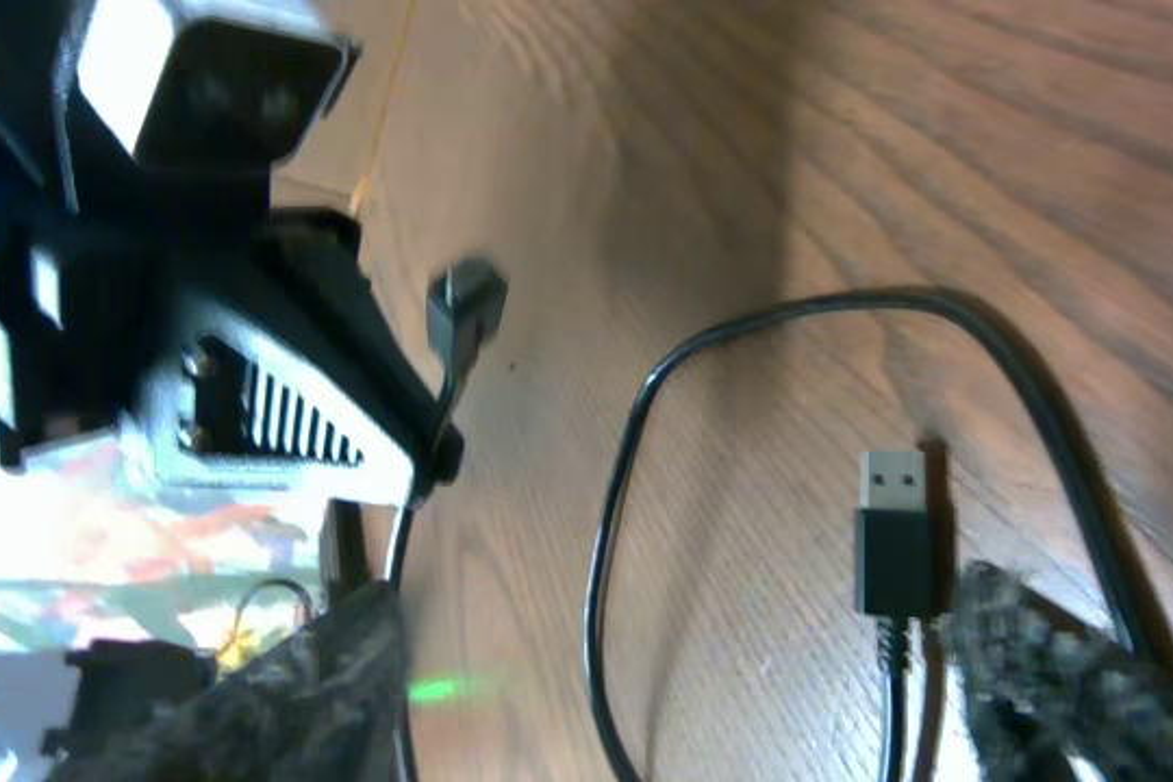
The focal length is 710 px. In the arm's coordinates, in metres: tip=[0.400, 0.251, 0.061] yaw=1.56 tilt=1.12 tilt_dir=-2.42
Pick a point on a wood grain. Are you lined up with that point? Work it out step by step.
Wood grain: pixel (1080, 159)
Where the gripper would land if lowered straight down: (960, 637)
Error right in the image: about 0.038 m
Error up in the image: about 0.082 m
Image right, in the arm's axes = (cos(yaw), sin(yaw)) = (cos(1.56), sin(1.56)) = (0.011, 1.000)
Image up, in the arm's axes = (-sin(yaw), cos(yaw)) = (-1.000, 0.011)
Move = error right * image right + error up * image up = 0.038 * (0.011, 1.000) + 0.082 * (-1.000, 0.011) = (-0.082, 0.039) m
Goal = tip + move = (0.400, 0.251) + (-0.082, 0.039) = (0.318, 0.290) m
Length of the move = sqrt((-0.082)^2 + 0.039^2) = 0.091 m
Lined up (within 0.02 m)? 0.091 >= 0.02, so no
